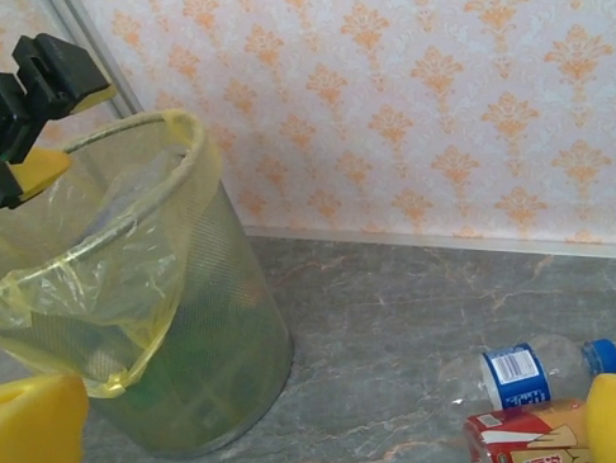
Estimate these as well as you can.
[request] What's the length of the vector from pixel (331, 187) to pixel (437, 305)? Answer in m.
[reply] 0.246
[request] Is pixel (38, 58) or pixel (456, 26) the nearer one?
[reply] pixel (38, 58)
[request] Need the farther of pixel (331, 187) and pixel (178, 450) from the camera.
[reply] pixel (331, 187)
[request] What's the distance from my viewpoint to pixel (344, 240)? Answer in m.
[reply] 0.726
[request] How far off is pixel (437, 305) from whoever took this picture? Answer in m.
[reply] 0.569
